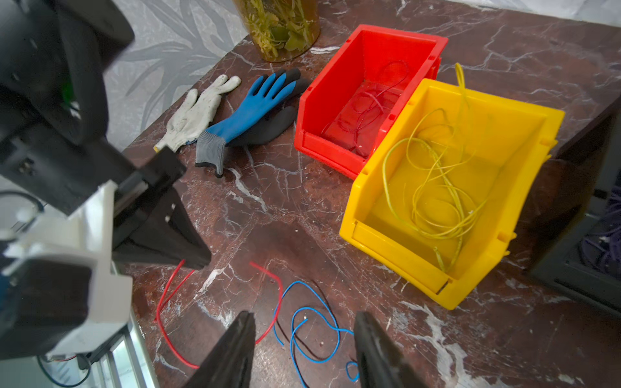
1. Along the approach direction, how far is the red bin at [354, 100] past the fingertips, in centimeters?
32.0 centimeters
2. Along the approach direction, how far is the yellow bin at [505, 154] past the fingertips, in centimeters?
17.1 centimeters
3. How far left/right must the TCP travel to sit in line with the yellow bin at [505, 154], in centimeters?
21.9 centimeters right
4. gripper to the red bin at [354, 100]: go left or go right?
Right
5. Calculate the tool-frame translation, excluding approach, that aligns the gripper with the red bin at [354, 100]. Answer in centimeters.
8.0 centimeters right and 5.9 centimeters up
